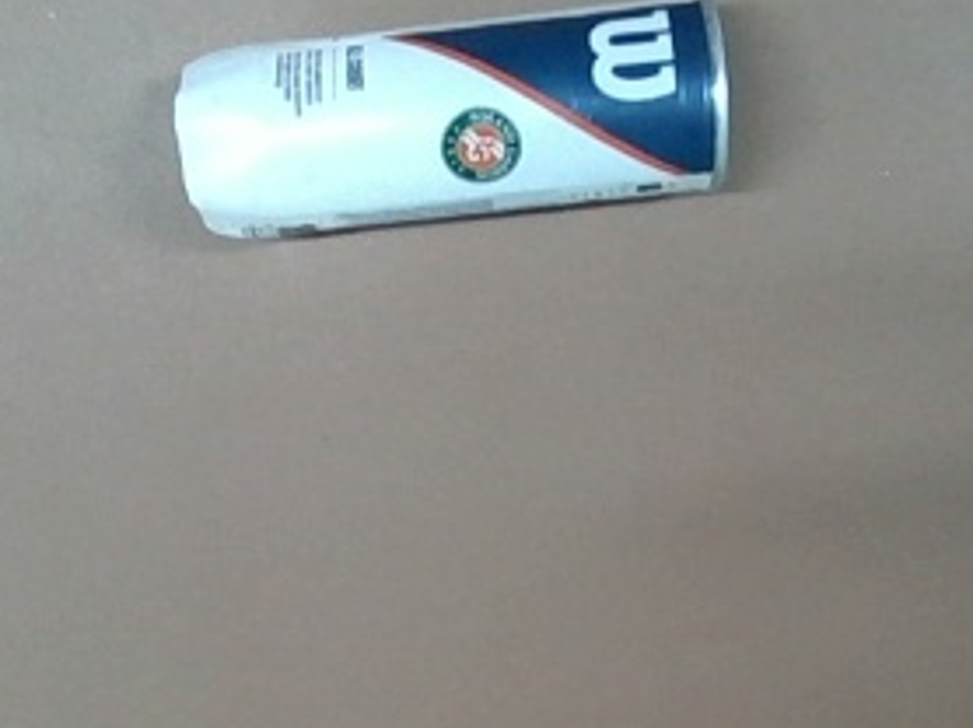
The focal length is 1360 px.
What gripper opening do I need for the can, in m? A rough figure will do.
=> 0.07 m
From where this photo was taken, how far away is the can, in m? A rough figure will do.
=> 0.51 m
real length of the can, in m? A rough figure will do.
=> 0.21 m
